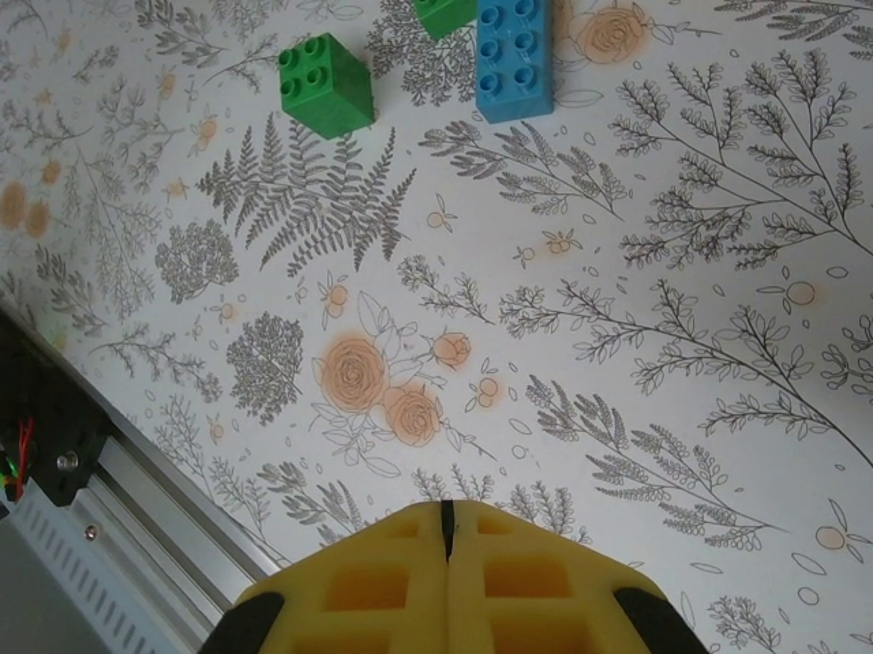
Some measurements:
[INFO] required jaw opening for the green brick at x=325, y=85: 49 mm
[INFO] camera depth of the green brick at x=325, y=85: 255 mm
